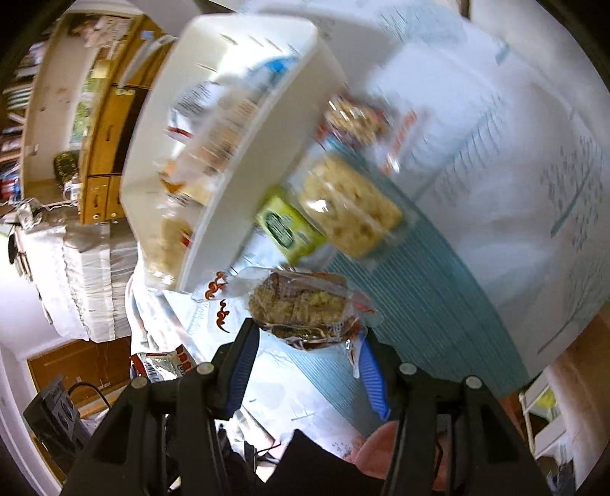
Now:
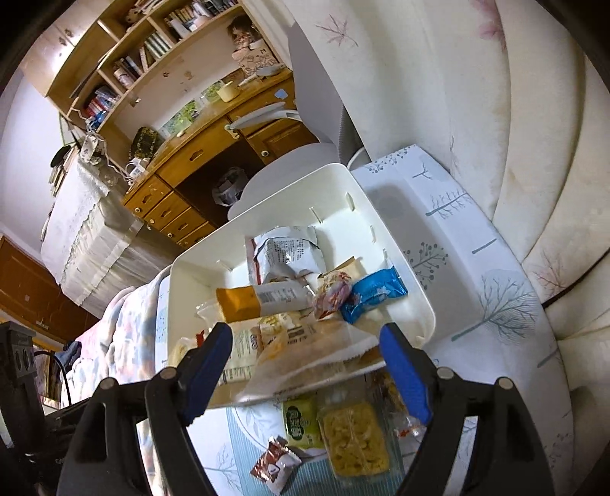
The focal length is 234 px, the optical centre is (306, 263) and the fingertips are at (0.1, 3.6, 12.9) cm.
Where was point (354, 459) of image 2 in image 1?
[356, 223]
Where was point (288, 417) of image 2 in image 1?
[270, 228]
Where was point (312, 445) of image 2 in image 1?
[311, 244]
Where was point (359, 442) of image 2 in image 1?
[345, 197]
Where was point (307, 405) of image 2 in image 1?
[277, 201]
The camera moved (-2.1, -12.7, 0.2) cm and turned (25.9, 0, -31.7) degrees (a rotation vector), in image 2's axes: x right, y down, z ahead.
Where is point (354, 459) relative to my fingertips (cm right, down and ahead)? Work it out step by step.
Same point in image 1: (356, 223)
Lens distortion: too large to triangulate
Depth by eye ~ 16.9 cm
Right of the camera ~ 4.8 cm
Down from the camera ~ 19.7 cm
From the fingertips = (right, down, depth) - fingertips = (4.8, 19.7, 16.9) - (0.1, 3.6, 12.9) = (4.7, 16.1, 4.0) cm
Is that point where the fingertips would close? no
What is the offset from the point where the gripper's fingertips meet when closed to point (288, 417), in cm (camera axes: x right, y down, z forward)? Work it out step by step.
Same point in image 1: (270, 228)
Lens distortion: too large to triangulate
Depth by eye ~ 22.8 cm
Right of the camera ~ -2.0 cm
Down from the camera ~ 17.9 cm
From the fingertips = (right, down, depth) - fingertips = (-2.0, 17.9, 22.8) - (0.1, 3.6, 12.9) = (-2.1, 14.3, 9.9) cm
Is that point where the fingertips would close? no
